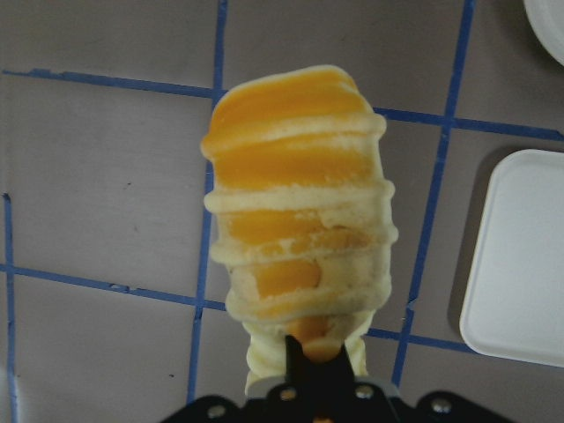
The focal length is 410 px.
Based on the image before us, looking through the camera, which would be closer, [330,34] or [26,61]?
[330,34]

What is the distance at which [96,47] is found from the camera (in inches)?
17.13

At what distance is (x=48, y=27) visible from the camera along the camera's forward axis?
0.44m

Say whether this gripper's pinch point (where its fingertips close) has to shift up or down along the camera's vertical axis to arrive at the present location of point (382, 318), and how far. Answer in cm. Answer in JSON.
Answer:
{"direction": "down", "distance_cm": 6.1}

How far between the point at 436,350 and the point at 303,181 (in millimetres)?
407

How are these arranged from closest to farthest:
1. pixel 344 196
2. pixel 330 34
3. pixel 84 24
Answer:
pixel 344 196
pixel 330 34
pixel 84 24

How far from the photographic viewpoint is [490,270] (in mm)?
430

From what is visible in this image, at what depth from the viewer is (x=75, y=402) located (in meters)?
0.54

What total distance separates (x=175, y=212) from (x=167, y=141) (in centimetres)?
8.0

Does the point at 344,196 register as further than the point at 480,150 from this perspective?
No

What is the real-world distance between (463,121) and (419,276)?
0.17 metres

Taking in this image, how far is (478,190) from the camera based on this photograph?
1.371 feet

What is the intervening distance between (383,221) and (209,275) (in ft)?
1.21

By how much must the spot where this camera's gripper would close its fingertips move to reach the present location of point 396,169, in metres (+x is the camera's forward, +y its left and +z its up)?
(0.263, -0.105, 0.103)

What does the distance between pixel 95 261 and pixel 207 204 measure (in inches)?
16.01

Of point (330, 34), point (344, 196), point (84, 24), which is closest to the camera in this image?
point (344, 196)

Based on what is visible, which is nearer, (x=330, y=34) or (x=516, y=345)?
(x=330, y=34)

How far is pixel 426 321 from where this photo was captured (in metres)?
0.45

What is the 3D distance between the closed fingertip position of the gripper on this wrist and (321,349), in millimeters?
37

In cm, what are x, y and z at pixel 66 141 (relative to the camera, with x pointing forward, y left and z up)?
(46.2, 24.5, 8.1)

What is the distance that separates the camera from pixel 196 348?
0.50 meters

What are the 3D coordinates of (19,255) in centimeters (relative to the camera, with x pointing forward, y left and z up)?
(50.1, 32.4, -5.2)

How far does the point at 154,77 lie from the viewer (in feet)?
1.43

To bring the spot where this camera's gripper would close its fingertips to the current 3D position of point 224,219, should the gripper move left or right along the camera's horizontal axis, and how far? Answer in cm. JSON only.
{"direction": "left", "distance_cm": 3.2}

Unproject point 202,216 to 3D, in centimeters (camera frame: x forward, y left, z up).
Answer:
(46.1, 9.1, -0.4)

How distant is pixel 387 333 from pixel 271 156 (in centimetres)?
38.7

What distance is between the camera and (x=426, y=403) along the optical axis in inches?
4.24
